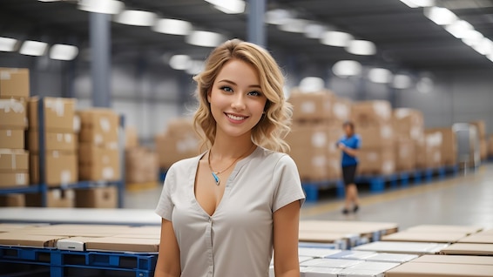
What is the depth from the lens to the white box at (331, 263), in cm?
300.8
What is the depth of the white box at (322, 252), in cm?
344.9
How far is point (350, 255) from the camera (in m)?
3.306
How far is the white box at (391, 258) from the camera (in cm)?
317.4
